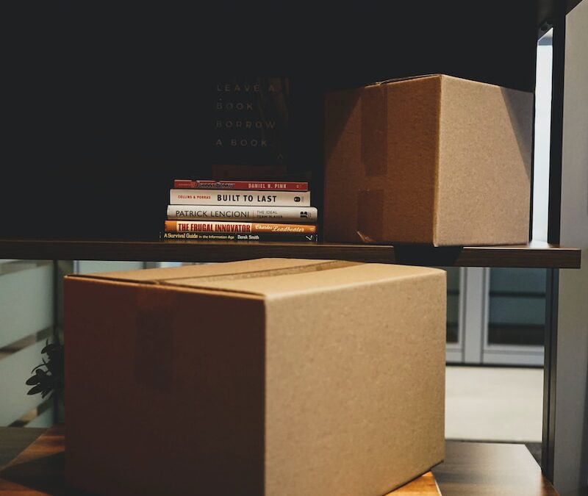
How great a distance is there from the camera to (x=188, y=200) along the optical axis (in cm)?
111

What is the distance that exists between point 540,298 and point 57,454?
152 inches

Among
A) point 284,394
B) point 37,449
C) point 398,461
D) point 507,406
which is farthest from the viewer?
point 507,406

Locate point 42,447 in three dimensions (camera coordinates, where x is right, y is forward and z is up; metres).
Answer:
(-0.44, 1.09, -0.35)

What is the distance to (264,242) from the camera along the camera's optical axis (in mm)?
1067

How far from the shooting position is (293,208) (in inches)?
43.3

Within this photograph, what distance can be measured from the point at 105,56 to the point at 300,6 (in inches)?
16.6

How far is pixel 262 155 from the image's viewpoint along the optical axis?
1.28m

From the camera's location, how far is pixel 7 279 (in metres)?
1.89

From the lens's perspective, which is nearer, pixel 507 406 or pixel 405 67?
pixel 405 67

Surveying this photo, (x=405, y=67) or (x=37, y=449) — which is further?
(x=405, y=67)

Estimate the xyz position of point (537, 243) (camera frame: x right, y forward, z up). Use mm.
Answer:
(448, 1140, 8)

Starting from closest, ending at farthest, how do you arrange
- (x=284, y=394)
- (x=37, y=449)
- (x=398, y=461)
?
(x=284, y=394)
(x=398, y=461)
(x=37, y=449)

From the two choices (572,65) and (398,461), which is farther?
(572,65)

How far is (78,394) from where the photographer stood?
0.83m

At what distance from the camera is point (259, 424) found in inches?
25.9

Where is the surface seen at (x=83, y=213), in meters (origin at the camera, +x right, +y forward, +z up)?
(-0.44, 1.31, 0.07)

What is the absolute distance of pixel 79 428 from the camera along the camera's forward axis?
0.83 meters

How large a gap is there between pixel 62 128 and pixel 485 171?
2.83 feet

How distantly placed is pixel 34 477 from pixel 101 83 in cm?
78

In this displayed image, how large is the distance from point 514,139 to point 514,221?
0.14m

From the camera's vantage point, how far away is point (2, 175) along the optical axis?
131 cm

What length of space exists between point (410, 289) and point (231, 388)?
29cm
